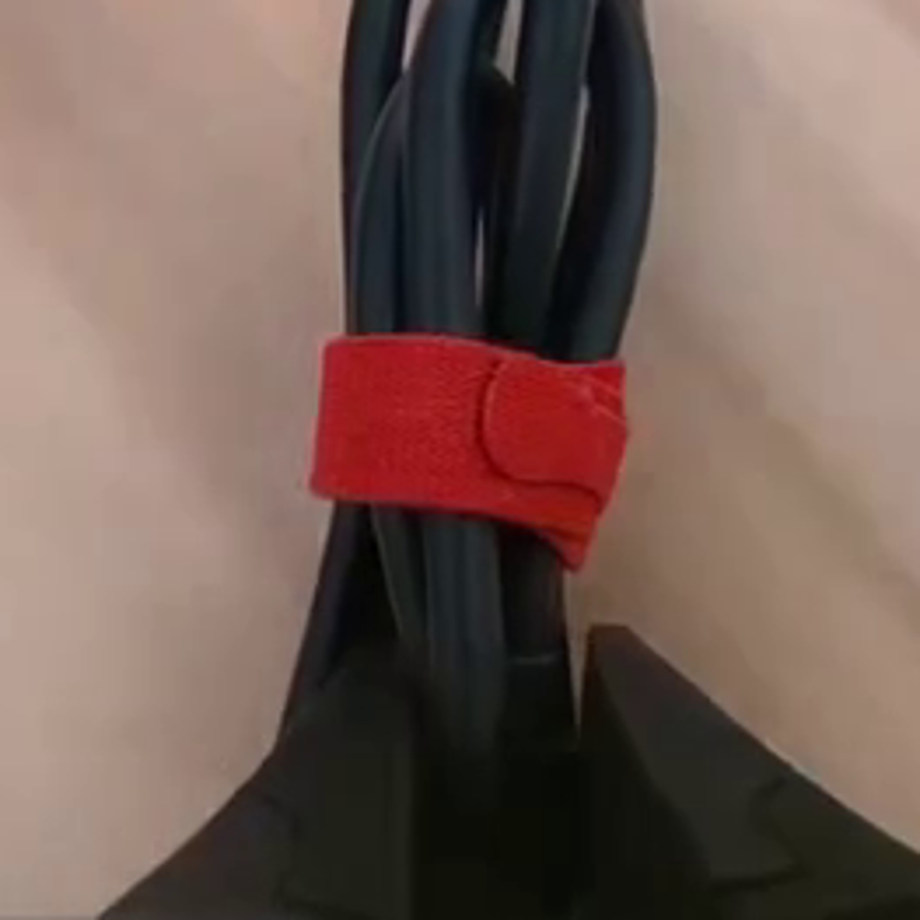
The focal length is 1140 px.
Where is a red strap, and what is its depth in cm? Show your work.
Pixel: (470, 428)
Opposite edges: (320, 423), (617, 468)
Size in the image = sqrt((617 - 320)**2 + (468 - 423)**2) = 300 px
Actual size ~ 2.4 cm
Distance from the camera = focal length * actual size / size in the image = 1140 * 2.4 / 300 = 9.1 cm
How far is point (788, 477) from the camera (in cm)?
11.6
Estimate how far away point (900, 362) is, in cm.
11.4
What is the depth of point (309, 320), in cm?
12.6
